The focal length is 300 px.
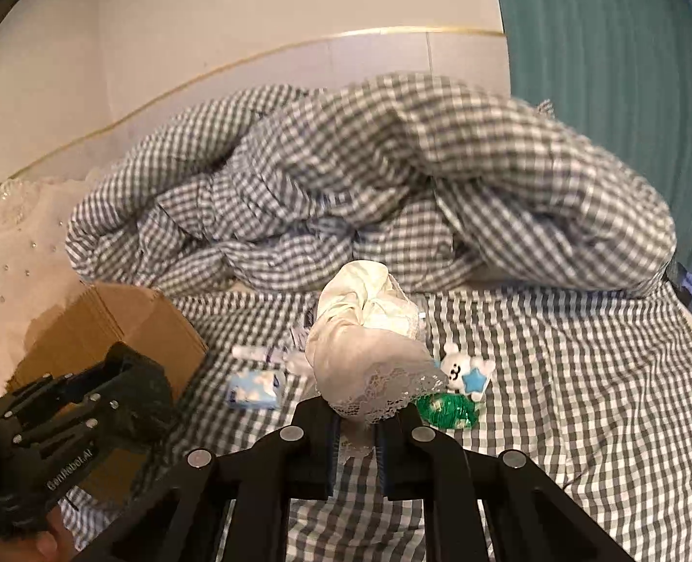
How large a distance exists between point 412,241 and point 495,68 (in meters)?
1.067

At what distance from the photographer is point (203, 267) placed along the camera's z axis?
54.6 centimetres

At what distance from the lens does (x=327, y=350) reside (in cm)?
10.6

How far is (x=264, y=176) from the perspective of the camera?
0.444 metres

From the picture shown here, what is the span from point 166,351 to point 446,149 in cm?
42.0

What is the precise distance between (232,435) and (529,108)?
0.518 meters

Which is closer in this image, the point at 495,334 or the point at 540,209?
the point at 540,209

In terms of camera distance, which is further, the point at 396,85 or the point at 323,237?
the point at 323,237

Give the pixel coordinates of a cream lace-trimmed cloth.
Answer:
(371, 342)

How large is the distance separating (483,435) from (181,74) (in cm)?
174.4

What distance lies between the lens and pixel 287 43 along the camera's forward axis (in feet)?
3.185

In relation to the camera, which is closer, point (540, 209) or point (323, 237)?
point (540, 209)

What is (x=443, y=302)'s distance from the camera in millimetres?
437

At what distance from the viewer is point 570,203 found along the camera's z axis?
22.8 cm

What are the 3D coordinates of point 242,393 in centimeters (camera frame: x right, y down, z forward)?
(-13.2, 14.0, 34.7)

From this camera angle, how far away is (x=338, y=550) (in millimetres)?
192

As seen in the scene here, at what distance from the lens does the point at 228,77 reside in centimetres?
107.8

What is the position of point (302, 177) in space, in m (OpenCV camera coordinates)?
(-0.065, -0.155, 0.431)
